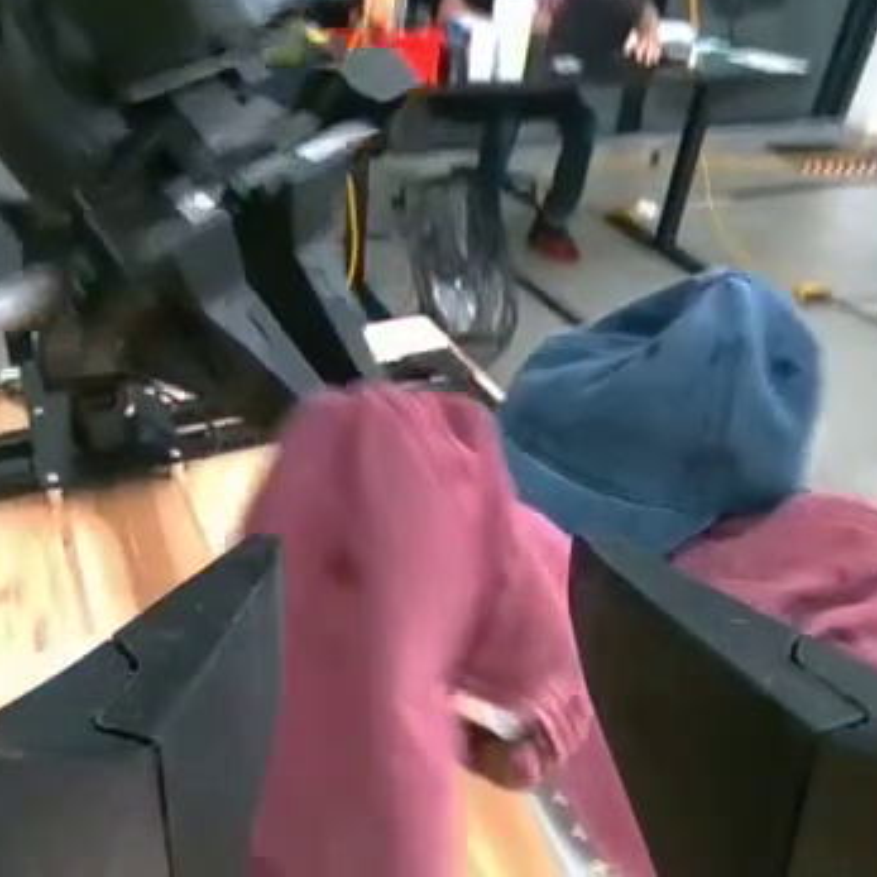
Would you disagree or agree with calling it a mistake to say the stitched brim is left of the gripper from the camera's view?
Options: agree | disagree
agree
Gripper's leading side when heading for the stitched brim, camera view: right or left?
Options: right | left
right
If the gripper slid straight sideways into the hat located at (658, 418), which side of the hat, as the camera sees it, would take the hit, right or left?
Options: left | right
left
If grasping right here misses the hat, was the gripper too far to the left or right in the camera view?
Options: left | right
left
